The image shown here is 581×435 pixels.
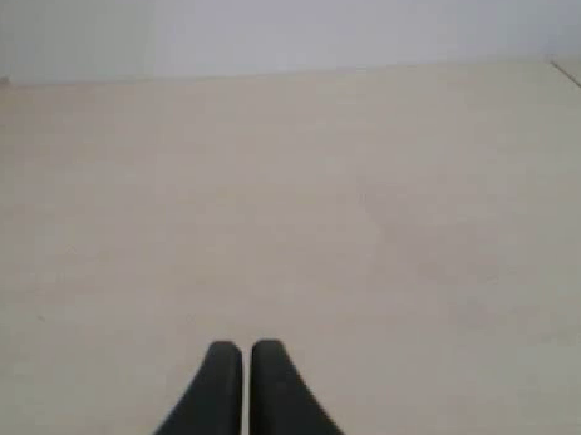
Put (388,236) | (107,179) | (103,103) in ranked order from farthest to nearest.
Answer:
1. (103,103)
2. (107,179)
3. (388,236)

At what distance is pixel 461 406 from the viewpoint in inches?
12.64

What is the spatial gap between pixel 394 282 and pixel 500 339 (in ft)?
0.23

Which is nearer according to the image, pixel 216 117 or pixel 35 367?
pixel 35 367

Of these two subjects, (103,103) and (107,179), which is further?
(103,103)

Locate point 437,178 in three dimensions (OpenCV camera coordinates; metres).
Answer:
(0.116, -0.031, 0.498)

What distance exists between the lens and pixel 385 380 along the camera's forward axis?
1.095ft

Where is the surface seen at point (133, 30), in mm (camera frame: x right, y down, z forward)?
(-157, -187, 614)

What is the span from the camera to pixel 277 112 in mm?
597

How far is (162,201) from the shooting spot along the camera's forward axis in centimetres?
47.2

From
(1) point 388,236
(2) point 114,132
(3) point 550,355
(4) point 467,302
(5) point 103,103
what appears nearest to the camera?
(3) point 550,355

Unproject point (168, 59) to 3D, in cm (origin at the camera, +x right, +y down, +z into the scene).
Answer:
(-12.6, -16.4, 63.7)

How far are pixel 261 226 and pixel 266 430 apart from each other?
1.188 feet

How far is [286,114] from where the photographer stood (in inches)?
23.31

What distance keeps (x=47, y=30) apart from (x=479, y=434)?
53.1 cm

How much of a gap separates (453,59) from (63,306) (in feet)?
1.61

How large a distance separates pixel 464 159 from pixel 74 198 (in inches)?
12.47

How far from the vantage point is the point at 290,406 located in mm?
90

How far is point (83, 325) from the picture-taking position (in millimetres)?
365

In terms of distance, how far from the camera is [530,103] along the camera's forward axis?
0.61 meters

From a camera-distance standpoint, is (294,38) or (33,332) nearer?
(33,332)

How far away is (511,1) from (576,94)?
0.12 m

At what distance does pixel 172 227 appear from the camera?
1.459 ft
